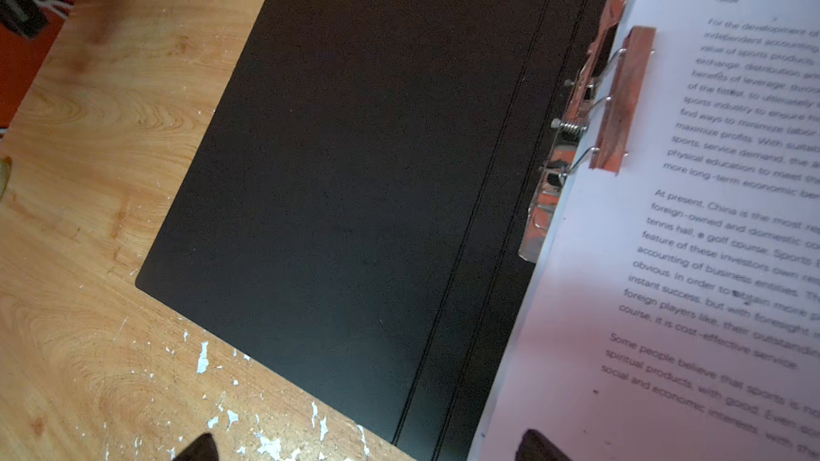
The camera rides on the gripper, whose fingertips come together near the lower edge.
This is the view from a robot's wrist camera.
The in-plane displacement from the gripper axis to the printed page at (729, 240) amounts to 15.0 cm right and 3.9 cm up.
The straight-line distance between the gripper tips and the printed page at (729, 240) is 16.5 cm.
